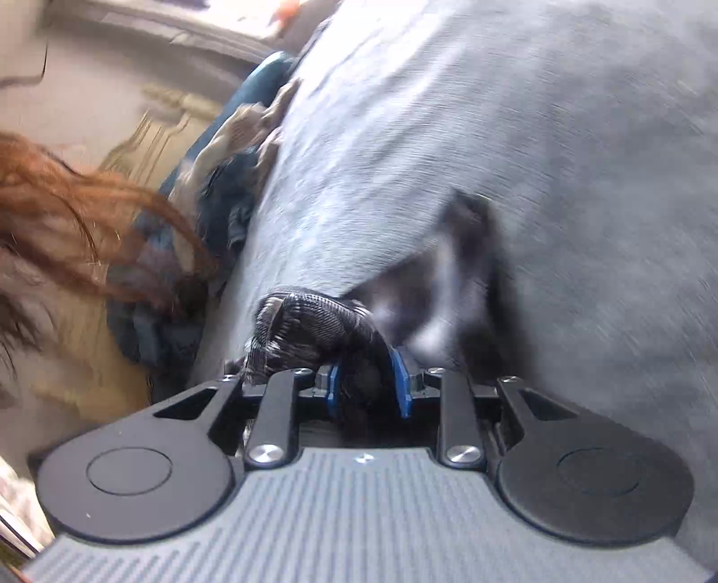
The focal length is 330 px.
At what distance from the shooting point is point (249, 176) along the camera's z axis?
0.771 m

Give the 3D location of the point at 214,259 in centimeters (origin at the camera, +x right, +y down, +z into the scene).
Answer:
(-38.9, -6.1, 82.3)

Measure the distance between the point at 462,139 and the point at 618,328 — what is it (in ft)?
0.518

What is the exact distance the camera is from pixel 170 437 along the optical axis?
0.060m

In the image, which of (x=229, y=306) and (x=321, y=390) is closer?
(x=321, y=390)

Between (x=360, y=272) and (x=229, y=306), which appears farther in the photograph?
(x=229, y=306)

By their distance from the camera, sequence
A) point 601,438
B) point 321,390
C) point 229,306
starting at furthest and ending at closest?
point 229,306
point 321,390
point 601,438

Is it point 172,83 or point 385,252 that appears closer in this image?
point 385,252

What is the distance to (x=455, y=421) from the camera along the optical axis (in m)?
0.070

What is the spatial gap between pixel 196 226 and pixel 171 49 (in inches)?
65.76

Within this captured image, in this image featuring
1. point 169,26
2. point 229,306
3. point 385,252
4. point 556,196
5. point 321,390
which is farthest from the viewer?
point 169,26

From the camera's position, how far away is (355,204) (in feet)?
1.020

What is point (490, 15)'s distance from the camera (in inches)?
8.18

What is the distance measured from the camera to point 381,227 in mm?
260

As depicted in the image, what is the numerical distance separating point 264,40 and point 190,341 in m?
1.952

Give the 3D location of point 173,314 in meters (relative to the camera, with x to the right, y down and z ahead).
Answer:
(-0.651, 0.109, 1.028)

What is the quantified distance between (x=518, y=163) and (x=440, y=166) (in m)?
0.066

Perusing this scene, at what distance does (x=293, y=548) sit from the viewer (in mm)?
38

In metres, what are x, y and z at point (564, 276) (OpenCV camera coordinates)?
(0.088, -0.003, 0.127)

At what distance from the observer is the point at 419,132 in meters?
0.253

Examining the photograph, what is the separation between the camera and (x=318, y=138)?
1.608ft

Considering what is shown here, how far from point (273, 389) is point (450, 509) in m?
0.058

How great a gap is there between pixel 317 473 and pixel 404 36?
458 mm
